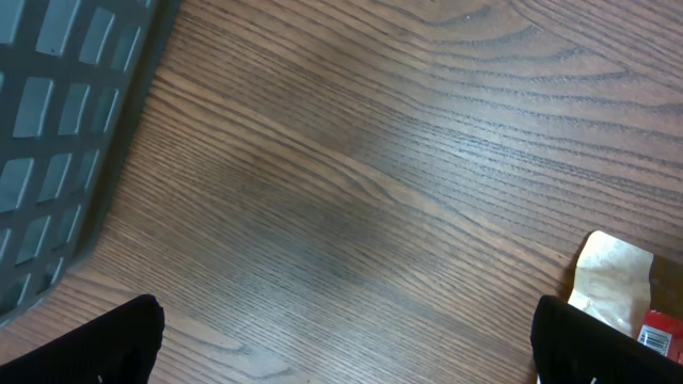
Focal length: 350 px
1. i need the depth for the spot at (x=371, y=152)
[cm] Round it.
roughly 23 centimetres
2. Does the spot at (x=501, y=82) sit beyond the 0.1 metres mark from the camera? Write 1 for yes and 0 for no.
1
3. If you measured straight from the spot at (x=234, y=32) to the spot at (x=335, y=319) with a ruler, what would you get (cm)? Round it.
roughly 21 centimetres
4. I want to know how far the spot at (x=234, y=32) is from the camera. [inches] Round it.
roughly 9 inches
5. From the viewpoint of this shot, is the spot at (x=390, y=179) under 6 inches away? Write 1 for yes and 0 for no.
0
